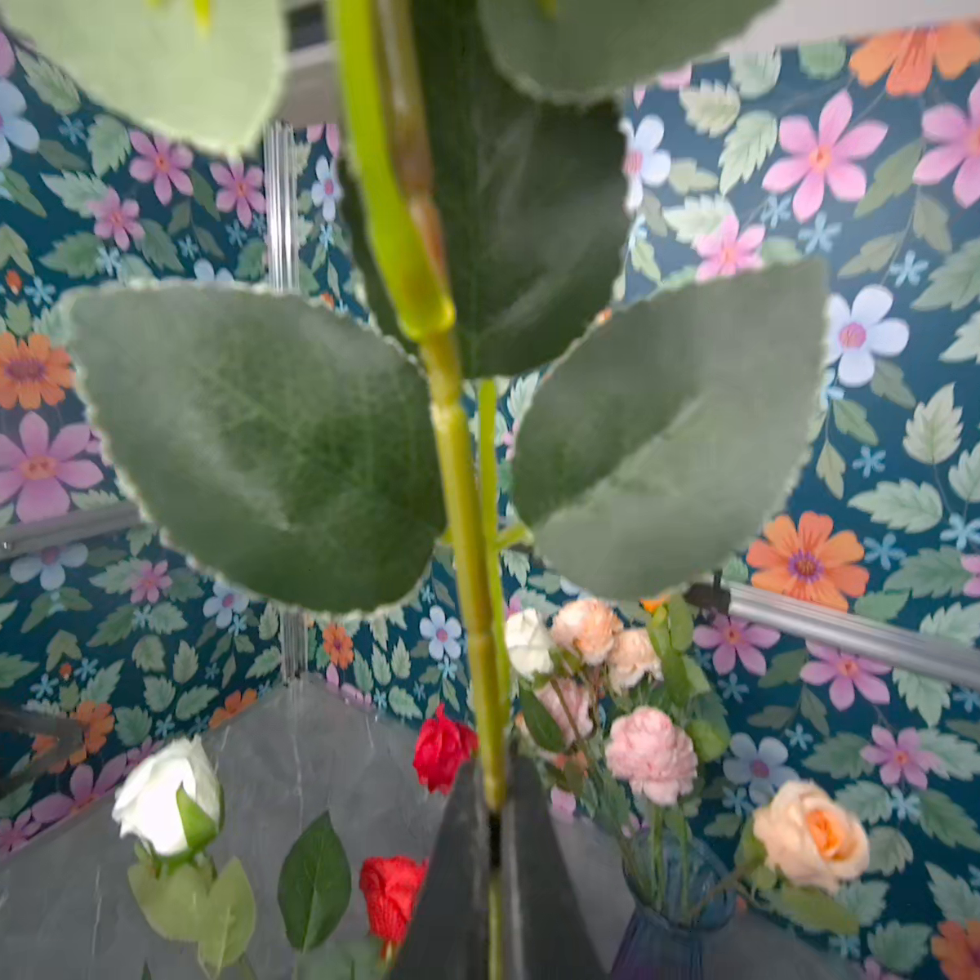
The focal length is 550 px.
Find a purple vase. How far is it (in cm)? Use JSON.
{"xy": [670, 930], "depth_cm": 47.4}
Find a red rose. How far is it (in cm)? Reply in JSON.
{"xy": [447, 743], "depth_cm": 43.1}
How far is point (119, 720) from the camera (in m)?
0.87
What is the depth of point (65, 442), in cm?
74.1
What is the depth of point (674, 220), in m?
0.63
